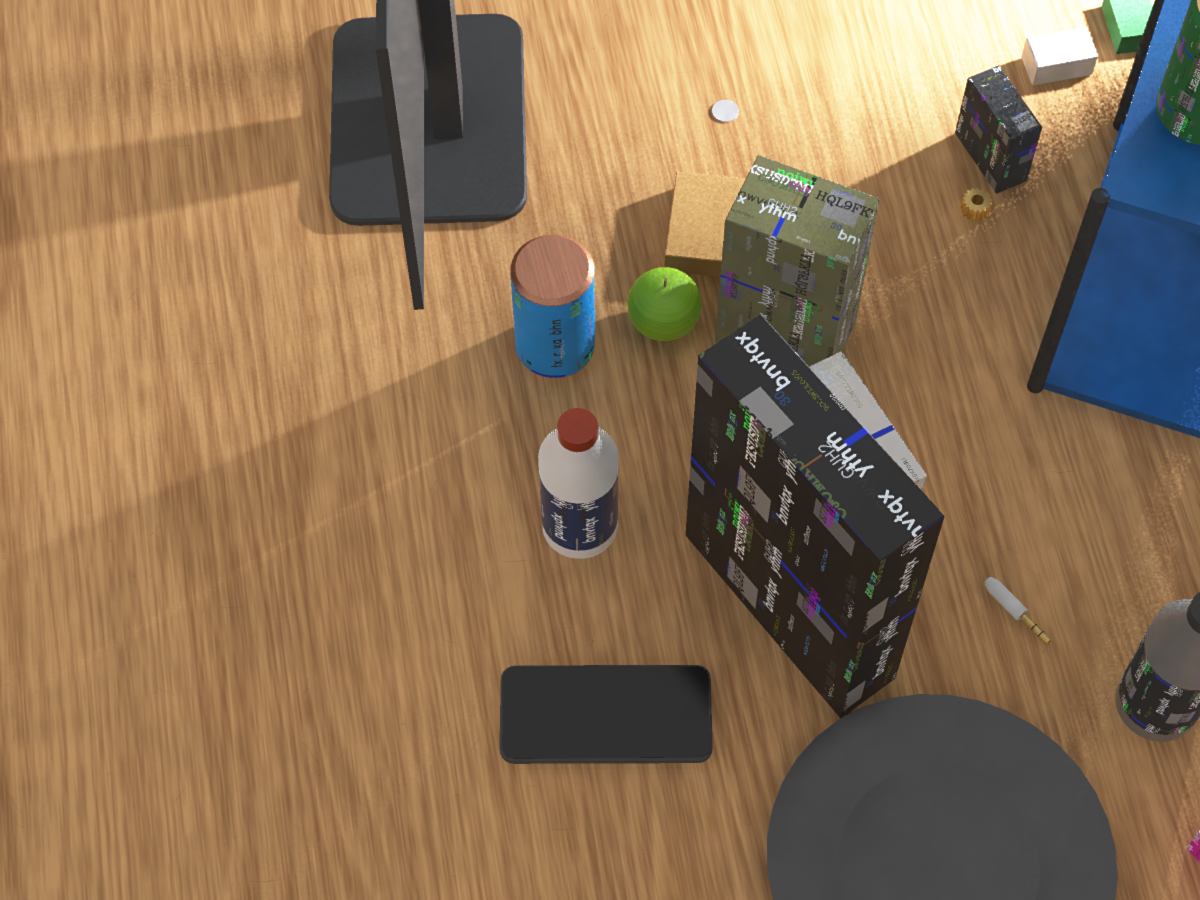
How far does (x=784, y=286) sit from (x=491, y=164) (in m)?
0.33

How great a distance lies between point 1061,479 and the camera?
1.80 meters

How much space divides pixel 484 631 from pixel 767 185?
1.339 feet

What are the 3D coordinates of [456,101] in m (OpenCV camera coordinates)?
(-0.122, -0.296, 1.898)

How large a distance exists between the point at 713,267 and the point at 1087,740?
498 mm

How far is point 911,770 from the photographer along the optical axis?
1.68 meters

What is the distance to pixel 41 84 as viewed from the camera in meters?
1.99

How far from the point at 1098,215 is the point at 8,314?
2.945 ft

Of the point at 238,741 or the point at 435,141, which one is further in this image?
the point at 435,141

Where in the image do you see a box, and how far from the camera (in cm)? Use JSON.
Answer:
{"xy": [806, 515], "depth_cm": 152.0}

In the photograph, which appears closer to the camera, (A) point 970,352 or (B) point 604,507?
(B) point 604,507

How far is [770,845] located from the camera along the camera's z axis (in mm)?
1642

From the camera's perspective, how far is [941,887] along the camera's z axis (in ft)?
5.37

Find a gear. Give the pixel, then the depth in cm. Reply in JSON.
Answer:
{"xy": [980, 205], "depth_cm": 190.5}

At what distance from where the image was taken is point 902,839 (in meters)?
1.66

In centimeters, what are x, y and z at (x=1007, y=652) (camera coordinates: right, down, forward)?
(31.5, 15.7, 172.9)

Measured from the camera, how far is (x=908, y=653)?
172.9cm

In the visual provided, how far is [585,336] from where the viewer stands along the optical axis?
1.80 metres

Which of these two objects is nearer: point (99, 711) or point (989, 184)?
point (99, 711)
